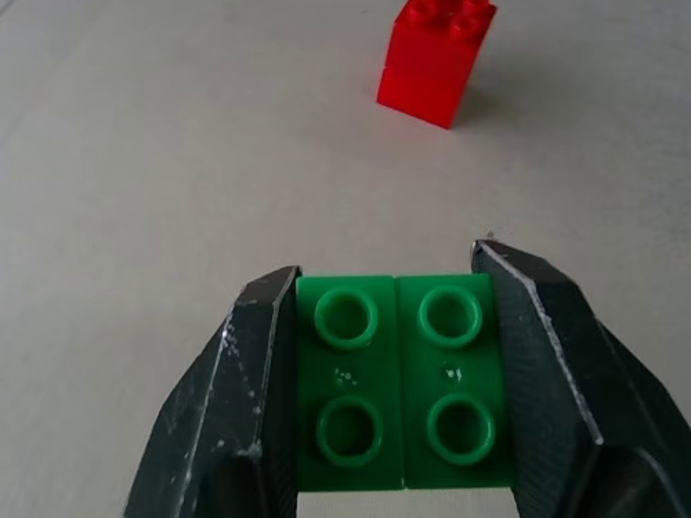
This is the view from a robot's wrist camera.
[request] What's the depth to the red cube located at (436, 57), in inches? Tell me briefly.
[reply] The red cube located at (436, 57) is at a depth of 7.5in.
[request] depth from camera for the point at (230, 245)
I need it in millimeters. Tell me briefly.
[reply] The distance between the lens and the point at (230, 245) is 178mm.
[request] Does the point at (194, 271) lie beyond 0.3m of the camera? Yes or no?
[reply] no
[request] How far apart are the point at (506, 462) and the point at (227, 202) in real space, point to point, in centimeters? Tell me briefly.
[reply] The segment joining the point at (506, 462) and the point at (227, 202) has a length of 13.5cm.
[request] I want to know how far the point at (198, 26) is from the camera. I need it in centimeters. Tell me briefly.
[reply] The point at (198, 26) has a depth from the camera of 22.8cm.
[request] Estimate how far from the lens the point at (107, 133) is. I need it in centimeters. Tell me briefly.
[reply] The point at (107, 133) sits 19.7cm from the camera.
